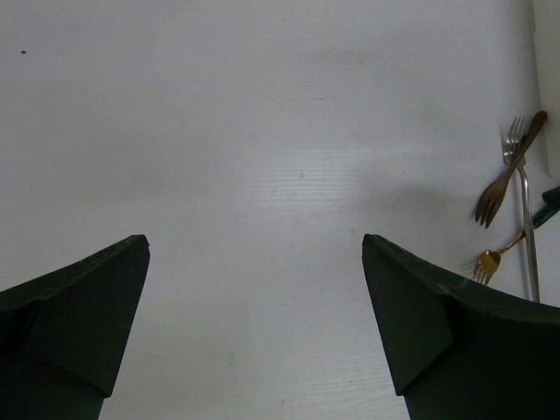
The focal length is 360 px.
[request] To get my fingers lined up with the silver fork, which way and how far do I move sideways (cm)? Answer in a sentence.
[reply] The lateral shift required before the jaws line up with the silver fork is 29.5 cm to the right.
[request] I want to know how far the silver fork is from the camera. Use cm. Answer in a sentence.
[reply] Relative to the camera, the silver fork sits at a depth of 42.2 cm.
